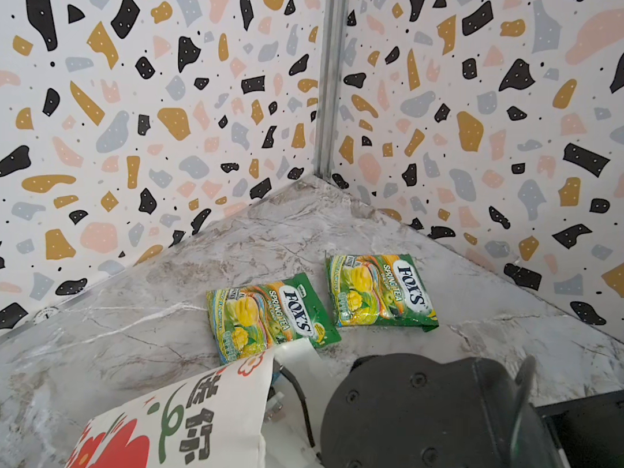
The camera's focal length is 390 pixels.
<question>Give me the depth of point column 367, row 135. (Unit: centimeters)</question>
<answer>Looks like 81.9 centimeters.</answer>
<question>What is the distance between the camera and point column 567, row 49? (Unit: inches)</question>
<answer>Around 22.8 inches.</answer>
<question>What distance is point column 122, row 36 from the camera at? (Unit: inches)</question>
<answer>It's 19.8 inches away.</answer>
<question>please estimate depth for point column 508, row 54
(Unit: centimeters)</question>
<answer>Somewhere near 62.1 centimeters.</answer>
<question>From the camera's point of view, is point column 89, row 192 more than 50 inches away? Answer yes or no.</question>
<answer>No.</answer>
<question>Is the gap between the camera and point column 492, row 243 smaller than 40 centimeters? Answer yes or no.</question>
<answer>No.</answer>
